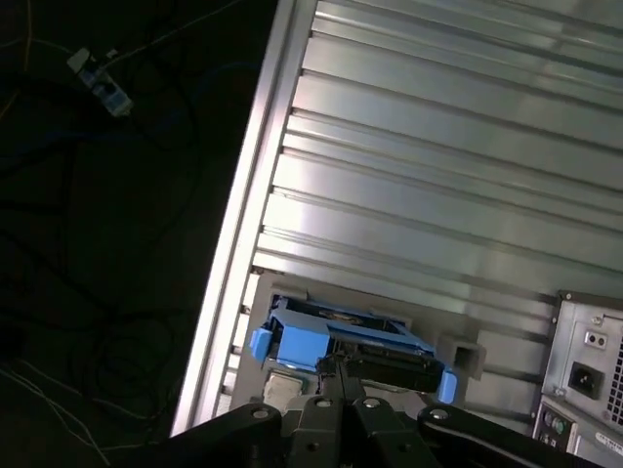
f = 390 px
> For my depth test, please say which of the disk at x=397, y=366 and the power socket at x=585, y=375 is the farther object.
the power socket
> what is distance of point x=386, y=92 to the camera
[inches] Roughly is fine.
15 inches
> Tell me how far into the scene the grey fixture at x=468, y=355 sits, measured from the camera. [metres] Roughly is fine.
0.34 metres
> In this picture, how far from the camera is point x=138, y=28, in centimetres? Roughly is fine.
121 centimetres
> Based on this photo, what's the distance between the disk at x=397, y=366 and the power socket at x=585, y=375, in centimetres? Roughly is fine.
23 centimetres
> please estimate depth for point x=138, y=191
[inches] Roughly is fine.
47 inches
